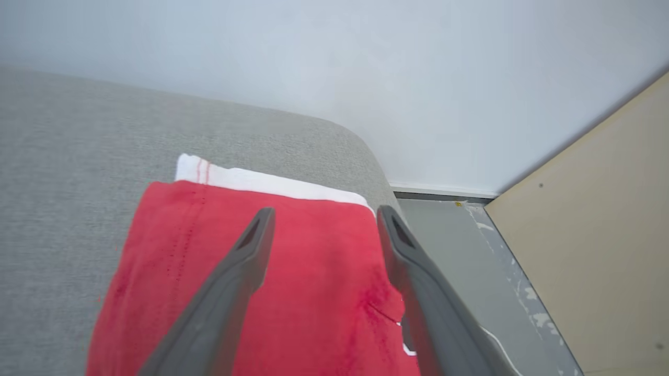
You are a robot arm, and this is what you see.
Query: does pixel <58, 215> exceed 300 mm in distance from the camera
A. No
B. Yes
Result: A
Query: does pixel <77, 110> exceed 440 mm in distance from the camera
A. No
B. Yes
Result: A
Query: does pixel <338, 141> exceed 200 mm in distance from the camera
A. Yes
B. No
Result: A
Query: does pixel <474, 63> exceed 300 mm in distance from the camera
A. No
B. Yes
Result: B
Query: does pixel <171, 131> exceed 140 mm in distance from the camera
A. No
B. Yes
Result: B
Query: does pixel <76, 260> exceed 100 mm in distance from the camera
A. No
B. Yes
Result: B
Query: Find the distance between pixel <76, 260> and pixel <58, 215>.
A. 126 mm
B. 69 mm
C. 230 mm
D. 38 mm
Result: D
